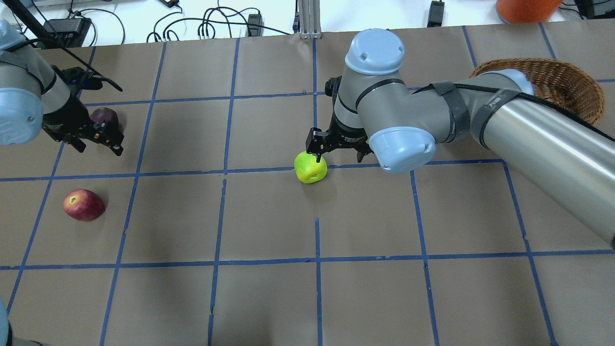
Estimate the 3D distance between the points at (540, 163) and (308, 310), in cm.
55.8
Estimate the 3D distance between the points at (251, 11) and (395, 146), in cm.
106.3
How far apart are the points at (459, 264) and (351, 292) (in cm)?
25.6
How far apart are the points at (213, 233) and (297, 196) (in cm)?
22.7
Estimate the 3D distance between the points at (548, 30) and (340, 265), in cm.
96.8
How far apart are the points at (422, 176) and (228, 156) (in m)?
0.515
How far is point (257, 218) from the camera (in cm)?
83.9
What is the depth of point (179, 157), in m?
0.917
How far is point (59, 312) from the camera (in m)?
0.771
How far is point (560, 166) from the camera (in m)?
0.325
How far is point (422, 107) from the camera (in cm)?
43.0
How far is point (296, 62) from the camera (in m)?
1.034
